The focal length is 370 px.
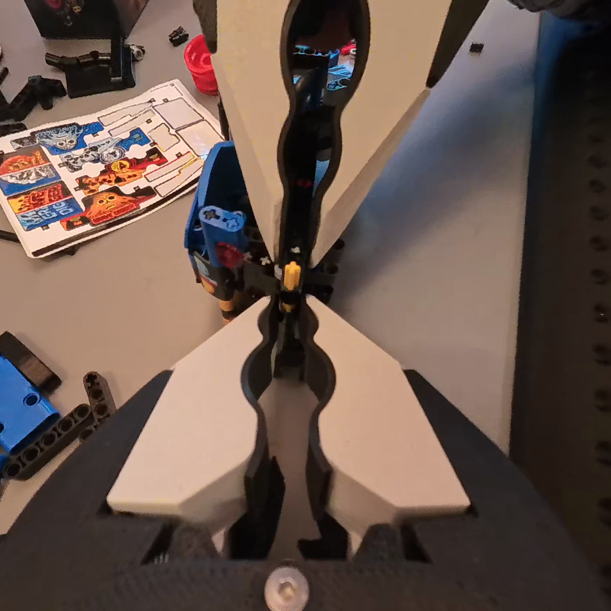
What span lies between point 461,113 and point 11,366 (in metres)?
0.318

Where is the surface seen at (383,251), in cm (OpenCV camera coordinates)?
(4.3, -2.8, 21.2)

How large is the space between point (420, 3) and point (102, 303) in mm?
176

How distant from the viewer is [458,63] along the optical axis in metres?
0.314

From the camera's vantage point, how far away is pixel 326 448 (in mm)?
71

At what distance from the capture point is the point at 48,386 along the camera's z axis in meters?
0.157

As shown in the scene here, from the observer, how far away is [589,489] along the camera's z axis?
0.133 m

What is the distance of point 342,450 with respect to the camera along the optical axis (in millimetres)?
71

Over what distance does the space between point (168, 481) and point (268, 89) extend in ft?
0.349

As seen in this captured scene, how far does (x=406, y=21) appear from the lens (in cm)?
10.6

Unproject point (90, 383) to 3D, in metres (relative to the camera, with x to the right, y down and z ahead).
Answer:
(-0.098, 0.037, 0.159)

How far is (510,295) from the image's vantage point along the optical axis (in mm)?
200

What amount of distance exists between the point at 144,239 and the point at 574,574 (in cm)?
21.9

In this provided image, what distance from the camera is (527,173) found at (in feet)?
0.825

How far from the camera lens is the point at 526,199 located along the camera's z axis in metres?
0.239

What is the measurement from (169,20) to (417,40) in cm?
32.0

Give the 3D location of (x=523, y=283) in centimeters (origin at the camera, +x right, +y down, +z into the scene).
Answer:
(11.5, -0.9, 20.3)
